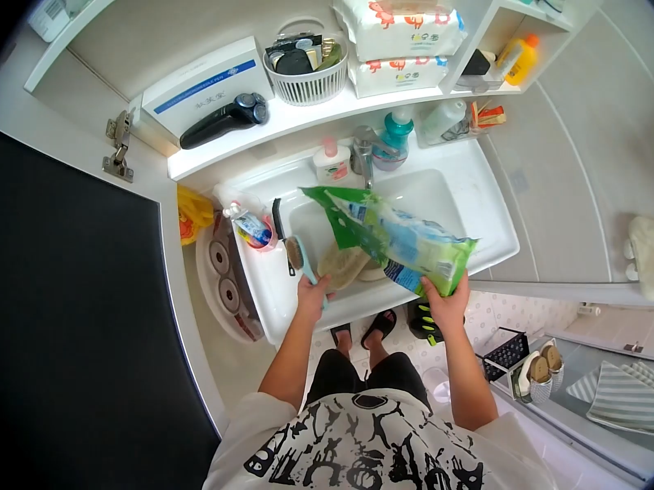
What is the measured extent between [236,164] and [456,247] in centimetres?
57.7

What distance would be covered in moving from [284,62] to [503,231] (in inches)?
28.99

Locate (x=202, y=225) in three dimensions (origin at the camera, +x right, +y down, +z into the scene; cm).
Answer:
(-39.5, -6.0, 72.7)

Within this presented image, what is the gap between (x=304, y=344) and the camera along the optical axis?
1.746 feet

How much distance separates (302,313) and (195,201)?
0.459 metres

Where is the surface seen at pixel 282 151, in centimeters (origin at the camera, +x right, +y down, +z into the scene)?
(-11.9, -24.5, 62.6)

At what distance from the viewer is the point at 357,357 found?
1.406 metres

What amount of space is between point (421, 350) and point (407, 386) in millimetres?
891

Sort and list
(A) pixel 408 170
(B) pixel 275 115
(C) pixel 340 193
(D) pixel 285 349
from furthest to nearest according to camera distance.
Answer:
(A) pixel 408 170
(D) pixel 285 349
(C) pixel 340 193
(B) pixel 275 115

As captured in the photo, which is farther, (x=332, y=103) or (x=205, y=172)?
(x=205, y=172)

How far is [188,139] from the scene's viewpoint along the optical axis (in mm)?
346

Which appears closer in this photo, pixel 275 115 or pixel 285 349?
pixel 275 115

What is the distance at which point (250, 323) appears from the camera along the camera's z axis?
852mm

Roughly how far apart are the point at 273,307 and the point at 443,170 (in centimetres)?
65.4

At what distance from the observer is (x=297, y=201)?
2.404 ft

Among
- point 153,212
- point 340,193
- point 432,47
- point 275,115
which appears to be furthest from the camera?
point 340,193

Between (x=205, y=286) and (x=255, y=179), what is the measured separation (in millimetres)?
334

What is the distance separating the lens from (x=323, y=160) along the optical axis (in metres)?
0.607

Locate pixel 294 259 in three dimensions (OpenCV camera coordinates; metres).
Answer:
(-0.080, 0.036, 0.628)

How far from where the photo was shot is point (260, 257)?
2.258 ft

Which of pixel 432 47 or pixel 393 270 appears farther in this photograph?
pixel 393 270

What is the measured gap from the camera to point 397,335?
4.683ft

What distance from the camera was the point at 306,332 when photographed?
0.552 meters
